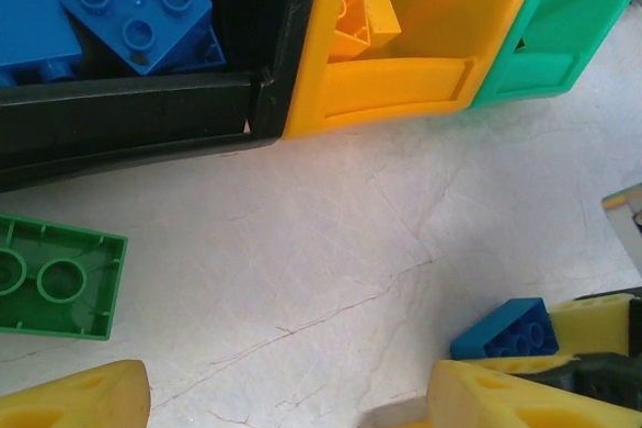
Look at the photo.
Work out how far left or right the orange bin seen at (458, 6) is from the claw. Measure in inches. 3.3 inches to the right, roughly.
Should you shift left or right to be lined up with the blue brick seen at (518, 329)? I'm going with right.
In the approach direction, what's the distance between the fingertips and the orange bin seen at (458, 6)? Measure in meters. Approx. 0.165 meters.
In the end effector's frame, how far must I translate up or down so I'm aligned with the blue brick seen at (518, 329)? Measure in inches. You'd move 3.0 inches down.
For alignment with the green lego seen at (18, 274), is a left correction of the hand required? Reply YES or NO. YES
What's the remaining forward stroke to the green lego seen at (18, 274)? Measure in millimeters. About 34 millimeters along the axis.
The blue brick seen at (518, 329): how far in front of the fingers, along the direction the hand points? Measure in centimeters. Around 10.8 centimeters to go.
